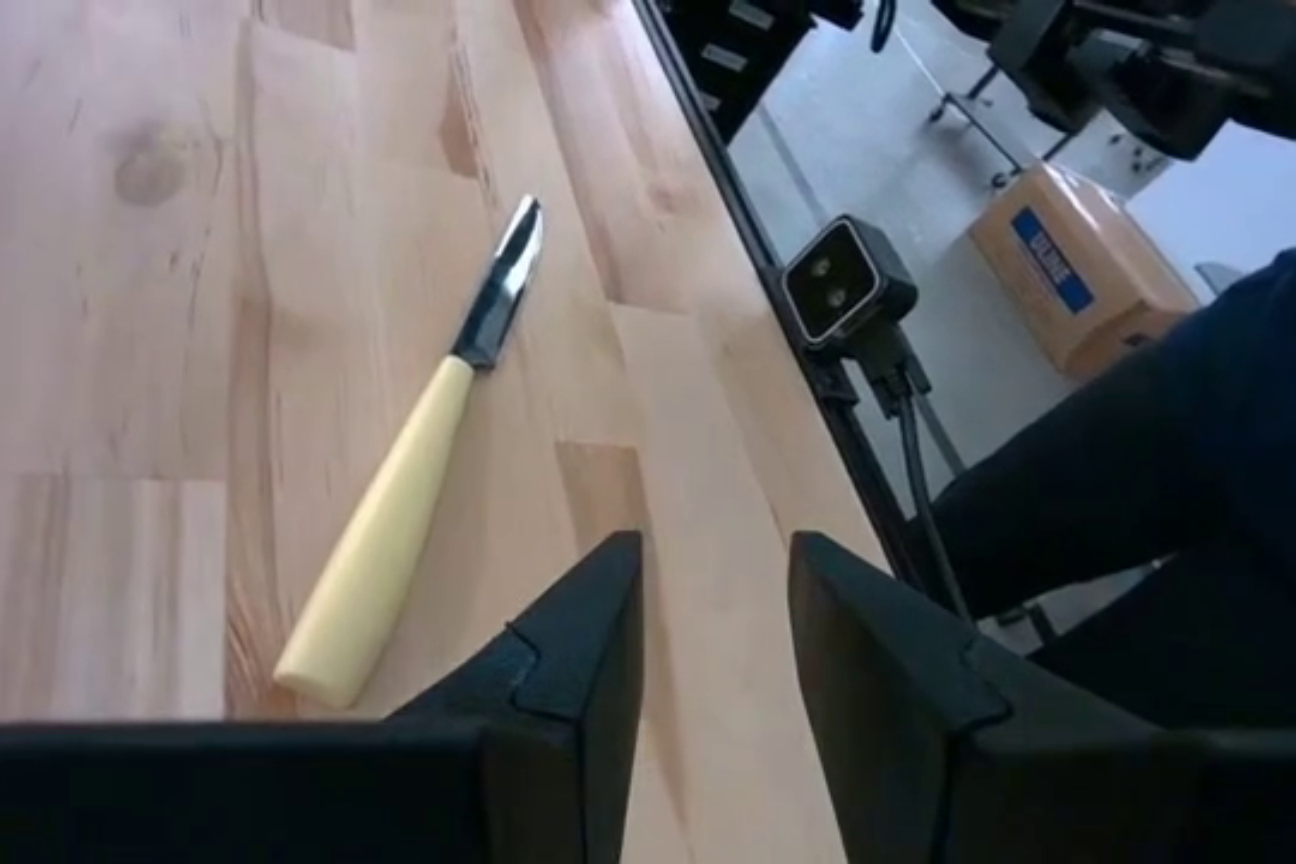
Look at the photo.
Query: As the frame is displayed, does the pale cream utensil handle @ (344, 627) sit down or up from the cardboard box @ (1095, 286)?
(a) down (b) up
Result: (a) down
Query: Quick one: is the pale cream utensil handle @ (344, 627) closer to the lens than the cardboard box @ (1095, 286), or farther?
(a) farther (b) closer
Result: (b) closer
Query: Which way across the photo must the pale cream utensil handle @ (344, 627) be dragged so that it reaches the cardboard box @ (1095, 286)? Choose right or left.
(a) left (b) right
Result: (b) right
Query: I'm curious, is the pale cream utensil handle @ (344, 627) wider than 30 millimeters?
(a) Yes (b) No
Result: (b) No
